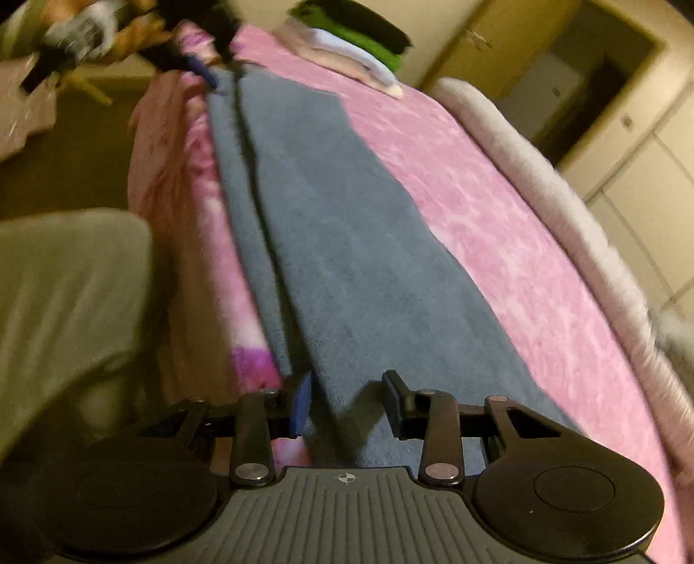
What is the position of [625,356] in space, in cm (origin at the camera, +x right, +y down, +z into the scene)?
(69.5, 13.5, 58.7)

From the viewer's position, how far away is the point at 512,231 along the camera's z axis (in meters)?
0.545

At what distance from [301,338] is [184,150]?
0.209 meters

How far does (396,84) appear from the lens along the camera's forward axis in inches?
27.13

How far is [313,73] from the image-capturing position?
503 millimetres

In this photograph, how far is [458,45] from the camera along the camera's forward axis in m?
1.472

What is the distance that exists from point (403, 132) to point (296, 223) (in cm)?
46.3

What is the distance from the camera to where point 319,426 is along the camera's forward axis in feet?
0.433

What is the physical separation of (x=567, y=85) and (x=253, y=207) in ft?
12.450

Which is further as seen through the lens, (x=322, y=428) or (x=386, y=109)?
(x=386, y=109)

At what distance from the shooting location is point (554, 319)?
1.346ft

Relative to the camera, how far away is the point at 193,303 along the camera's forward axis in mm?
195

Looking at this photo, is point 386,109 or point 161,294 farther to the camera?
point 386,109

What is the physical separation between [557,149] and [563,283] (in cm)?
307.5

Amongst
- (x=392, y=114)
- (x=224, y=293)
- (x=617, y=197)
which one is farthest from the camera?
(x=617, y=197)

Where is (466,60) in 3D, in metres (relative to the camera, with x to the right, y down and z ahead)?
(0.783, -1.578, 1.594)

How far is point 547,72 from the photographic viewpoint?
2.294 metres

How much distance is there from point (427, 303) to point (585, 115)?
11.983 ft

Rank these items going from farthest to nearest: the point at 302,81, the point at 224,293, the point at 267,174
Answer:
1. the point at 302,81
2. the point at 267,174
3. the point at 224,293

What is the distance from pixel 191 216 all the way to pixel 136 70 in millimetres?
1570

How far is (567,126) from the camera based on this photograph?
2.426 metres

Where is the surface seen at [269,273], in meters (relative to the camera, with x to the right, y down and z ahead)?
(-0.042, -0.016, 0.173)

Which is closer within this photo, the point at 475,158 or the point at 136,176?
the point at 136,176
